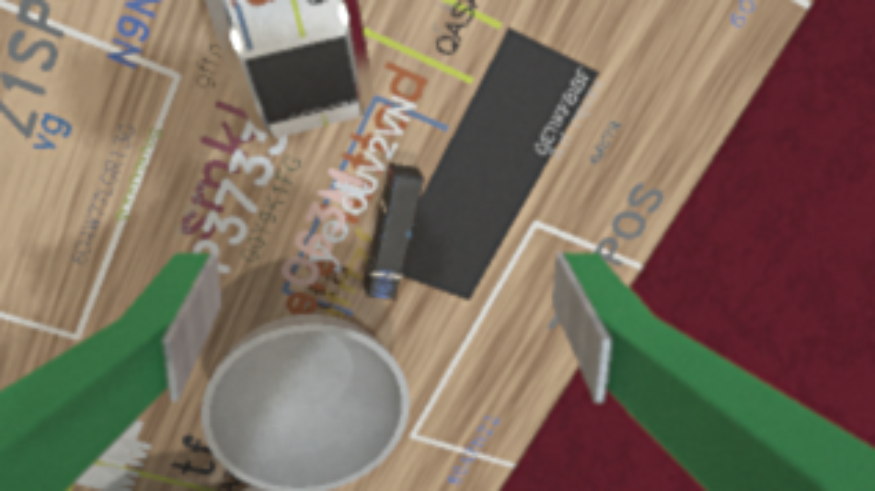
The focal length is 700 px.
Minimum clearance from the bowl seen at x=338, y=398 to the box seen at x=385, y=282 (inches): 0.5
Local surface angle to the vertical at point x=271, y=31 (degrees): 81
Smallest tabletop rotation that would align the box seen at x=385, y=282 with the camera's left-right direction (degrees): 76
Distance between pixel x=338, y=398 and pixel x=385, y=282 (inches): 2.6
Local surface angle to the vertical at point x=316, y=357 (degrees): 90
